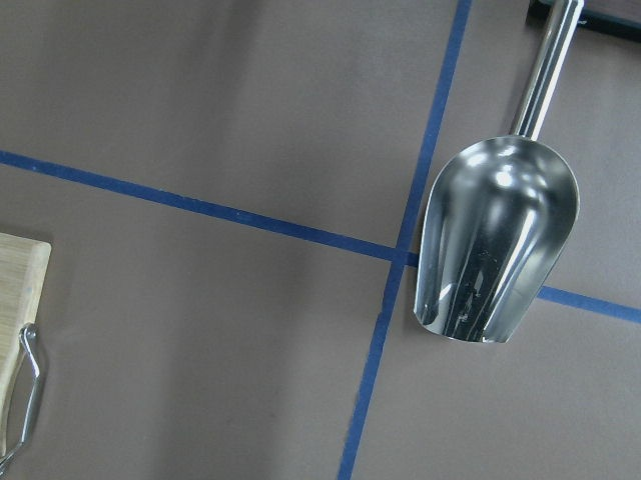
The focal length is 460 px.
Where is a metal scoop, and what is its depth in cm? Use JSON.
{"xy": [496, 235], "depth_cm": 31.7}
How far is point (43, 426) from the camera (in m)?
0.351
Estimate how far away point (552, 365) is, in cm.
34.4
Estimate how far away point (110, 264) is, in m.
0.353
